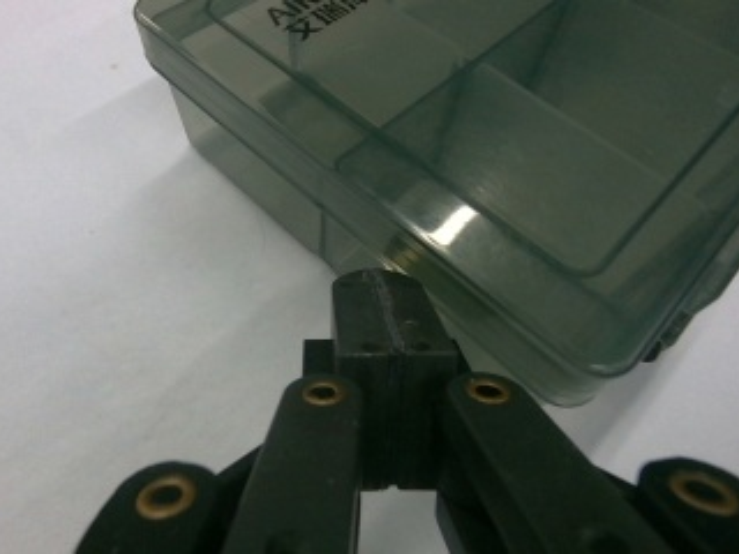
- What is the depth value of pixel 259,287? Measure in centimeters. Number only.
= 17.6
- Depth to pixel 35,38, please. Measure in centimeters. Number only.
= 32.4
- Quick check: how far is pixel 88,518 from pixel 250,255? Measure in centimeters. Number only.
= 10.0
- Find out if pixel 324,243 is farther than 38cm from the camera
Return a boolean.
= false
